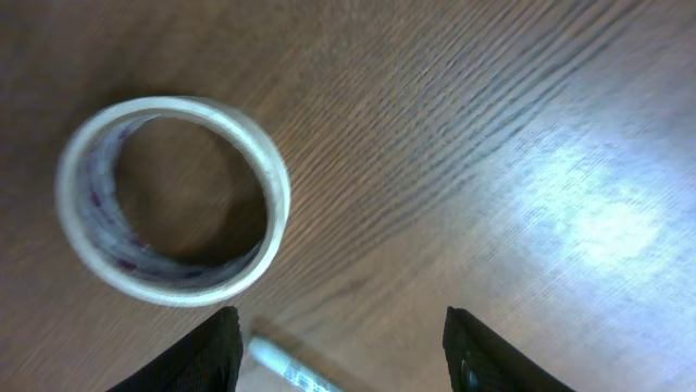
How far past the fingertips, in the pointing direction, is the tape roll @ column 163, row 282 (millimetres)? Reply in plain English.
Measured along the approach axis, the fingertips are short of the tape roll @ column 163, row 282 by 56 millimetres.
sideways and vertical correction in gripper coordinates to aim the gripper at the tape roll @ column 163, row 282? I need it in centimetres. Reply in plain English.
To line the gripper up with the tape roll @ column 163, row 282 in its own frame, it should move 8.3 centimetres left and 3.1 centimetres down.
